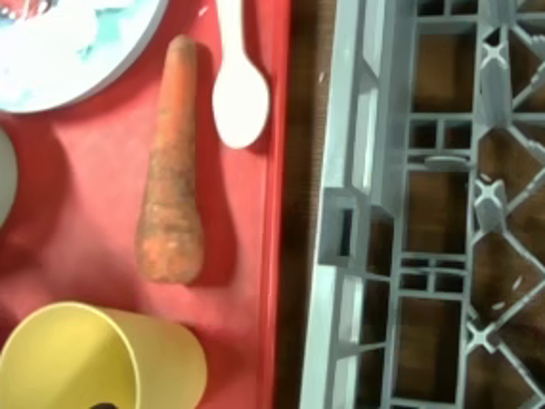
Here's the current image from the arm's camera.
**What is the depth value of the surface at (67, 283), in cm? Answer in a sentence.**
From the viewpoint of this photo, the surface at (67, 283) is 39.3 centimeters away.

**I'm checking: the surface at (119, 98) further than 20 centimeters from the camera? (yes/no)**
yes

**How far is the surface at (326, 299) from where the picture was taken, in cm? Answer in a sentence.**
The distance between the lens and the surface at (326, 299) is 22.9 centimeters.

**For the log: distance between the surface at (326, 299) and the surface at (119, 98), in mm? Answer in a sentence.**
The surface at (326, 299) and the surface at (119, 98) are 229 millimeters apart.

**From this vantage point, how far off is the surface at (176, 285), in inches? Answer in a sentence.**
The surface at (176, 285) lies at roughly 14.3 inches from the camera.

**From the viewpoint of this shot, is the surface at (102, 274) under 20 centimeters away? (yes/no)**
no

